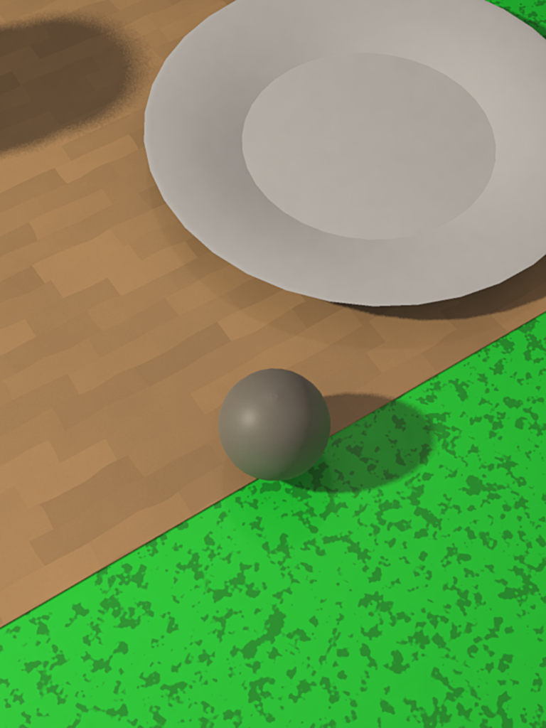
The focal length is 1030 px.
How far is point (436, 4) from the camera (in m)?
0.530
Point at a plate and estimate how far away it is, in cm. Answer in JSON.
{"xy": [357, 145], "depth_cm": 49.2}
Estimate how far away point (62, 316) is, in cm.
44.3
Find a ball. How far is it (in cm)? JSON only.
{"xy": [274, 424], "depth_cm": 37.0}
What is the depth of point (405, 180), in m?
0.481
